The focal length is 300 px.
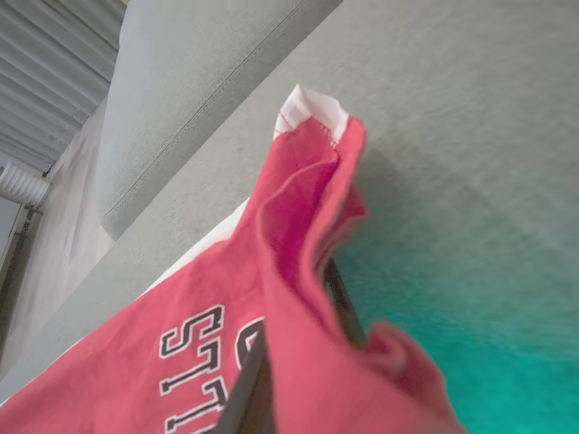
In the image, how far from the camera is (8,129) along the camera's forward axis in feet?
10.16

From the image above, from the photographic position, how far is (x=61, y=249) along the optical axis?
1.81m

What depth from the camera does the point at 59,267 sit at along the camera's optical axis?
168.1cm

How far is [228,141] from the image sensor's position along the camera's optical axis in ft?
0.76

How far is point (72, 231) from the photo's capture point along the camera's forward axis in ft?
5.96

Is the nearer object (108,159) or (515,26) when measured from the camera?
(515,26)

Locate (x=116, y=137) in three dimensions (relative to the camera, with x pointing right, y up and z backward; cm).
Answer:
(-28.9, 13.3, -52.0)

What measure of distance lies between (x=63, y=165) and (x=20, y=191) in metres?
0.48

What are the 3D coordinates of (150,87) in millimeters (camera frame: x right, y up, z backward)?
(-223, 209, -505)

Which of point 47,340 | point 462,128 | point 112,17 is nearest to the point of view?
point 462,128

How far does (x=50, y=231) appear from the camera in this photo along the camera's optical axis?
2160mm

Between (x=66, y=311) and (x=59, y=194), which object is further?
(x=59, y=194)

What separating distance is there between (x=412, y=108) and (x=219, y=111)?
1.122ft

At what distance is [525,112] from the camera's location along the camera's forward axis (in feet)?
0.31

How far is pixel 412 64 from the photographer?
5.42 inches

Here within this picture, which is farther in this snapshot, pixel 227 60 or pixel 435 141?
pixel 227 60

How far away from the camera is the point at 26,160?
10.874 feet

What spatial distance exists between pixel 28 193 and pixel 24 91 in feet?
3.35

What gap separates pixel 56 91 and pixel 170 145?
11.688ft

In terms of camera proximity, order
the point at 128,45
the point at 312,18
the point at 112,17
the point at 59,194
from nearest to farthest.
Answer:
1. the point at 312,18
2. the point at 128,45
3. the point at 59,194
4. the point at 112,17

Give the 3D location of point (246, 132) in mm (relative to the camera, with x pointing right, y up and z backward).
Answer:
(-31, 61, -221)

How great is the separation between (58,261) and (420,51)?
2153mm

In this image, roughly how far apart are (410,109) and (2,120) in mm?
4194
